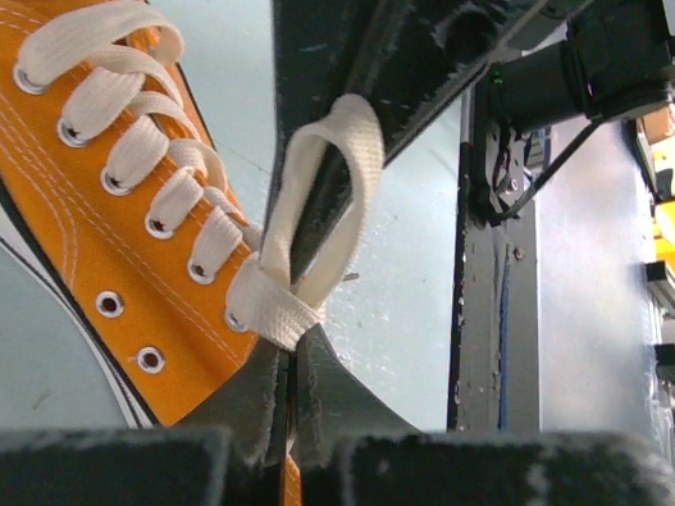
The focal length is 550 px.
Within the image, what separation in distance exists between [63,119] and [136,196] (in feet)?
0.091

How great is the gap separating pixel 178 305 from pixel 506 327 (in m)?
0.321

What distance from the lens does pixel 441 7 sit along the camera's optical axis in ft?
0.282

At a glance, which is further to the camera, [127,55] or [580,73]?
[580,73]

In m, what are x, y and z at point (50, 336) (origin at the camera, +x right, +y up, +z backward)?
(-0.093, -0.027, -0.172)

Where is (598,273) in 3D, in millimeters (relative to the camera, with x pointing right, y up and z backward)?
(292, -23, -634)

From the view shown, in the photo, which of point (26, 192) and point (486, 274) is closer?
point (26, 192)

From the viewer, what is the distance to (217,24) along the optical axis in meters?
0.256

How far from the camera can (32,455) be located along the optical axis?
0.031 m

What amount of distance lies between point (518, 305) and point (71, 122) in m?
0.380

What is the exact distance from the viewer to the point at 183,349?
6.20 inches

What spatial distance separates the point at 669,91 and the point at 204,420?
42.1 centimetres

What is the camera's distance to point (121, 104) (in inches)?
5.82

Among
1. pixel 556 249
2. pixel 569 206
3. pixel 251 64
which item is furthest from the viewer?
pixel 569 206

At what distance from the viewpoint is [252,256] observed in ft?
0.430

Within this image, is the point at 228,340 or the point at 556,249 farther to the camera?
the point at 556,249

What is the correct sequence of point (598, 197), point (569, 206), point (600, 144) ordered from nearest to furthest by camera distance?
point (569, 206) < point (598, 197) < point (600, 144)

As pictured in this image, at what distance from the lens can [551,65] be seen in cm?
43.4

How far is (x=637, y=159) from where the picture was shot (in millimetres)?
908

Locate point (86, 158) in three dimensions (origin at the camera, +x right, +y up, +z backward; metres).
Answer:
(-0.070, 0.026, -0.149)

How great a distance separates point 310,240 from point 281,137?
0.080ft

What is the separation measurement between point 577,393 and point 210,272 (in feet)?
1.493

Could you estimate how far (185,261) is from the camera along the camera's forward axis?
15.8cm
